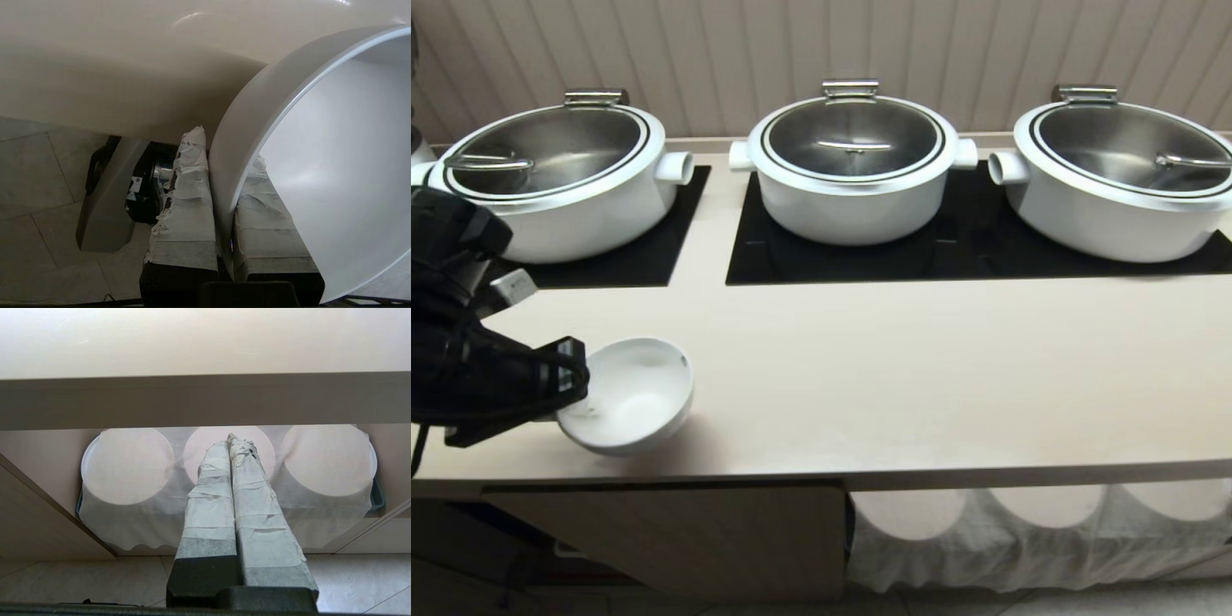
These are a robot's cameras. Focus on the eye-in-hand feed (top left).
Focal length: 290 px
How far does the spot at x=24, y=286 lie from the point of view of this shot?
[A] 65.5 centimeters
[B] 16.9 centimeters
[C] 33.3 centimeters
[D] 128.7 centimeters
[D]
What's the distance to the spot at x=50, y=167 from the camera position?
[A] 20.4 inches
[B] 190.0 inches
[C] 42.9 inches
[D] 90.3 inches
[C]
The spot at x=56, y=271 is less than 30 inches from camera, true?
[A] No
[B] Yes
[A]
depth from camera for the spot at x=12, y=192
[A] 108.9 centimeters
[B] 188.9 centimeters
[A]
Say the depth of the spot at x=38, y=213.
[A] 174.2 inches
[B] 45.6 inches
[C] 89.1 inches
[B]
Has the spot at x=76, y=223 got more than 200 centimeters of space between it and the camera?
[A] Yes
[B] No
[B]
